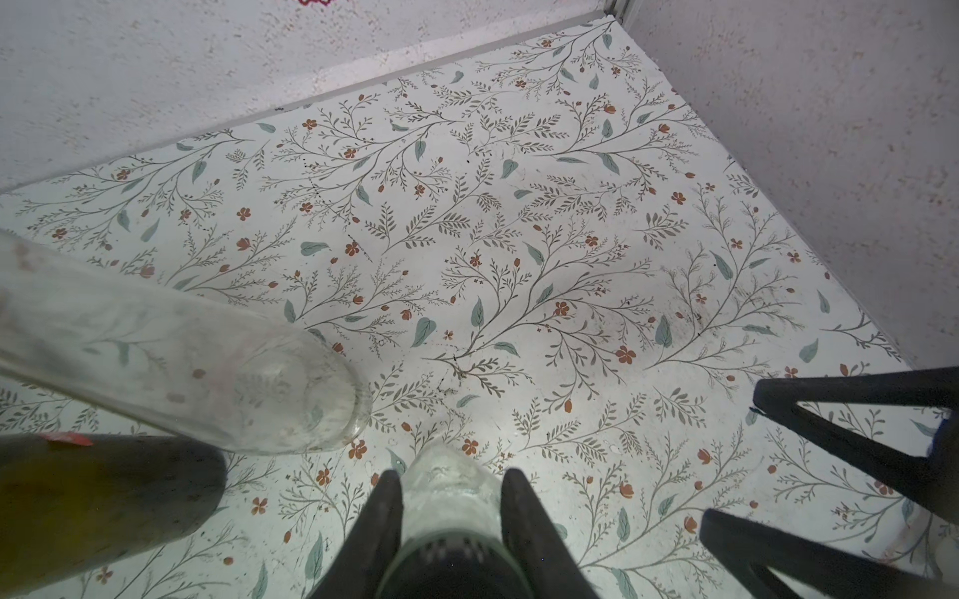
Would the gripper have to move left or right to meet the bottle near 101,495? left
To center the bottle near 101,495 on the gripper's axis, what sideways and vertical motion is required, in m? left 0.213 m; down 0.104 m
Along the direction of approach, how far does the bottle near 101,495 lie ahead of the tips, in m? 0.066 m
